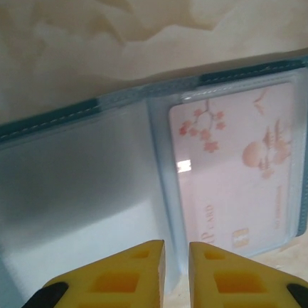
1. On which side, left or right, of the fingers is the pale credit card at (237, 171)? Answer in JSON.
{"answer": "right"}
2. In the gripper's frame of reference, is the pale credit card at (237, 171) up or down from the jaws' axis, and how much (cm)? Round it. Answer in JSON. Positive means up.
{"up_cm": 1}
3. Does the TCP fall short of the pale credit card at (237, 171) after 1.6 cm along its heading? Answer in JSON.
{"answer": true}
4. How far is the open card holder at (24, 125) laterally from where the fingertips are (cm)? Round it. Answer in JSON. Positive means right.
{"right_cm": -6}
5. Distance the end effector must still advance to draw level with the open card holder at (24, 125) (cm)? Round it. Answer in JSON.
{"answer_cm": 3}
